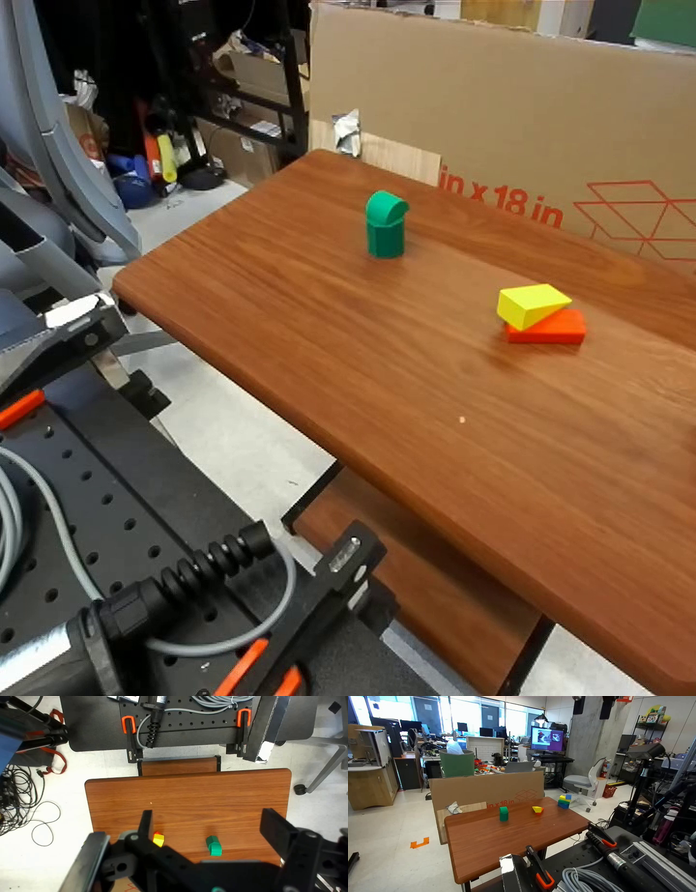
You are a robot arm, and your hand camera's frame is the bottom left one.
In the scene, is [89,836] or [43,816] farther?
[43,816]

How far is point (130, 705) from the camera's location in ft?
1.537

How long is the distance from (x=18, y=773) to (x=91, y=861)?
162.8 centimetres

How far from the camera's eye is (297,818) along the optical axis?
144.3 cm

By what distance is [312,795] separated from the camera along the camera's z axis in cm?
138.5

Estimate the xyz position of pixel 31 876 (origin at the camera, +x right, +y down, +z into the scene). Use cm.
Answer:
(-116.8, 66.9, 163.6)

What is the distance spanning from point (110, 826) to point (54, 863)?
1.305 metres

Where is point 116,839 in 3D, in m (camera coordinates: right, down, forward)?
(-0.187, 0.145, 0.641)

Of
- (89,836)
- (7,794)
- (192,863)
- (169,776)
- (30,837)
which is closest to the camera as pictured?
(192,863)

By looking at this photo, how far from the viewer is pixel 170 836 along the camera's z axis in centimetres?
63.5

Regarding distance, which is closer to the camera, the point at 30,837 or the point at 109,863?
the point at 109,863

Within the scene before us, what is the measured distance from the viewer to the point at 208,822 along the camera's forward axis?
61.9 cm

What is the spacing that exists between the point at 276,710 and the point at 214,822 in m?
0.340

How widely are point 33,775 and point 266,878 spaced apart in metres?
1.634

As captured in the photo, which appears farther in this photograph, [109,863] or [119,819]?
[119,819]

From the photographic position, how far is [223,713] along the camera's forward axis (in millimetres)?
479

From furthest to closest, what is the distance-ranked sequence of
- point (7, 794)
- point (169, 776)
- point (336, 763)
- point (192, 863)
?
point (7, 794) → point (336, 763) → point (169, 776) → point (192, 863)

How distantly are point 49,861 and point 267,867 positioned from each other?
6.174ft

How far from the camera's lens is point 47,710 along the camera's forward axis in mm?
1302

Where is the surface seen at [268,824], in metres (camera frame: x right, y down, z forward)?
(0.071, 0.023, 0.150)

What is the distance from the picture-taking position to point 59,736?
0.431 m

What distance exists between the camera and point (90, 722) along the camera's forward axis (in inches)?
19.13

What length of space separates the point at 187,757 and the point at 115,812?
79.9cm
